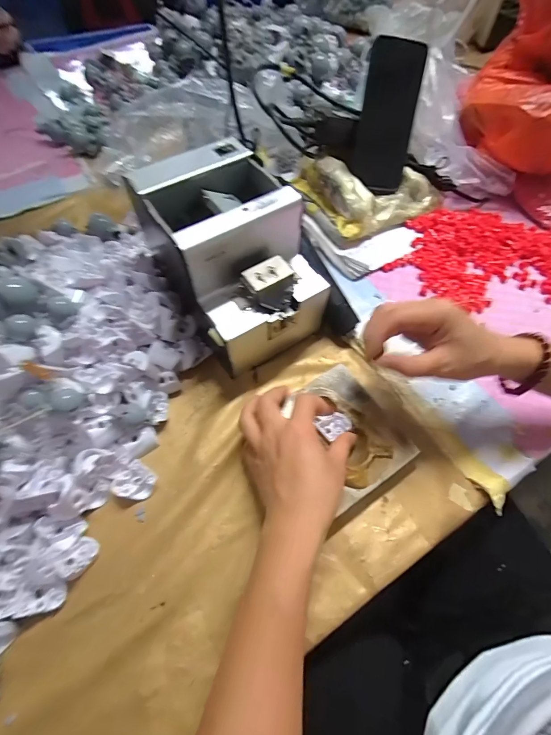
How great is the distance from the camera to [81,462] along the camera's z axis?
29.6 centimetres

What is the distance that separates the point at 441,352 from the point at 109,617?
336mm

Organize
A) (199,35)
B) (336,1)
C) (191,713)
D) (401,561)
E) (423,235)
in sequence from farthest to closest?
(336,1), (199,35), (423,235), (401,561), (191,713)

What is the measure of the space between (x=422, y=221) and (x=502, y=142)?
0.477 feet

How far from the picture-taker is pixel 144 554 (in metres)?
0.298

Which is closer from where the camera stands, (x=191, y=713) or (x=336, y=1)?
(x=191, y=713)

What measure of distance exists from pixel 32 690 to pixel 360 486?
29.3 centimetres

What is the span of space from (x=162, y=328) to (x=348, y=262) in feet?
0.839

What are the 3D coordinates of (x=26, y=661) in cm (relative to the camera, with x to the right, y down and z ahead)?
(-19.0, 22.5, 26.2)

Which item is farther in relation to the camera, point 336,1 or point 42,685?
point 336,1

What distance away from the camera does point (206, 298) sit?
336mm

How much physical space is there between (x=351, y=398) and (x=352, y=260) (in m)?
0.208

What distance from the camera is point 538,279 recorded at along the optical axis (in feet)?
1.509

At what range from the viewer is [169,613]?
27.5 centimetres

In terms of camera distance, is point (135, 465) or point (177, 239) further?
point (135, 465)

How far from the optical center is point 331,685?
32.3cm

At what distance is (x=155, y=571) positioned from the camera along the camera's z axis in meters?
0.291

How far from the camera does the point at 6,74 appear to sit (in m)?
0.894

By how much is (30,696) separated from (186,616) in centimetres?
12.1

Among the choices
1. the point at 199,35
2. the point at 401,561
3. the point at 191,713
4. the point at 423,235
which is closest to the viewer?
the point at 191,713

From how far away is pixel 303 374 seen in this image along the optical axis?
1.250ft

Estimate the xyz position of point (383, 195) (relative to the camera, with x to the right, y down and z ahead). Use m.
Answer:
(0.156, -0.248, 0.495)

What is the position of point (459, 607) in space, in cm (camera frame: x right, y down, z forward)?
(19.8, 25.8, 36.9)
